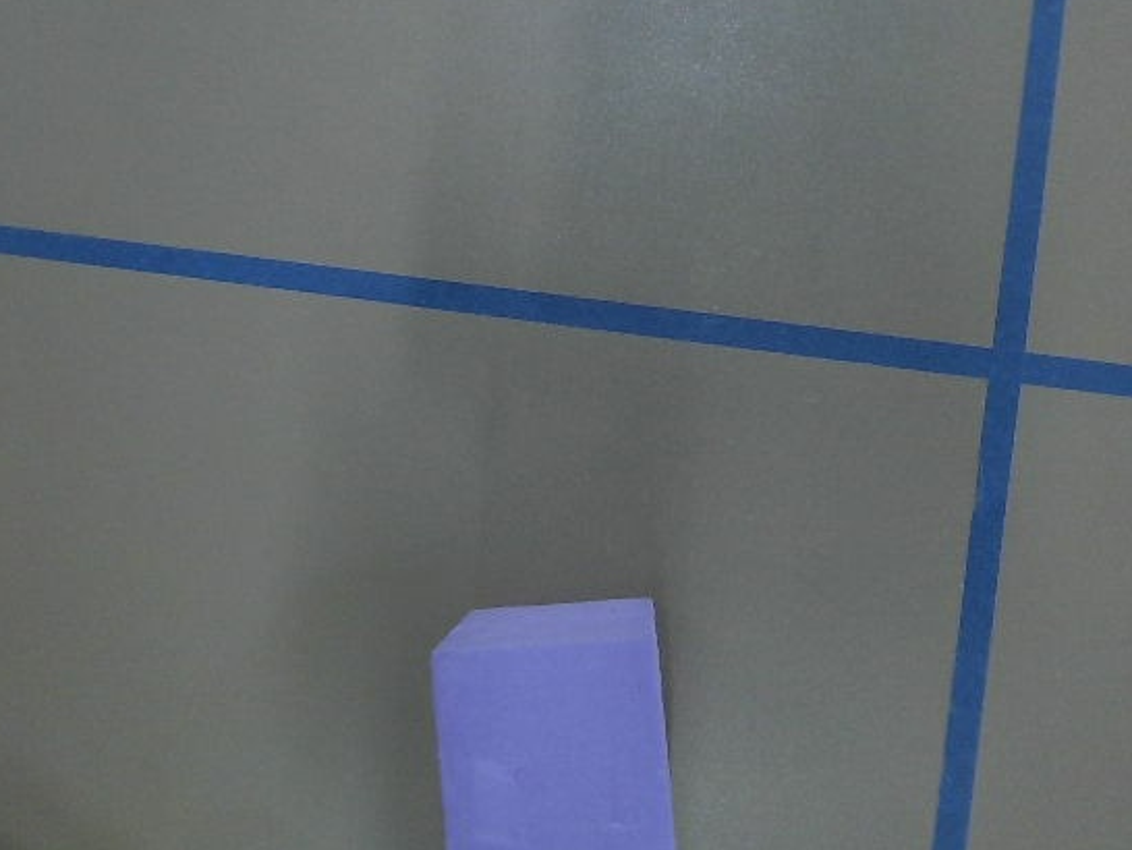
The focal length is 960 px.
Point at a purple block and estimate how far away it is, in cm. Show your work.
Position in the image: (558, 728)
Opposite edges: (439, 749), (666, 731)
Apparent size = sqrt((666 - 439)**2 + (749 - 731)**2) = 228 px
Actual size ~ 6.1 cm
Distance = focal length * actual size / apparent size = 960 * 6.1 / 228 = 25.7 cm
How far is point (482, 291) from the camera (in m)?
0.322
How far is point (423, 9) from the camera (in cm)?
33.0
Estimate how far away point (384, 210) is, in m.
0.327
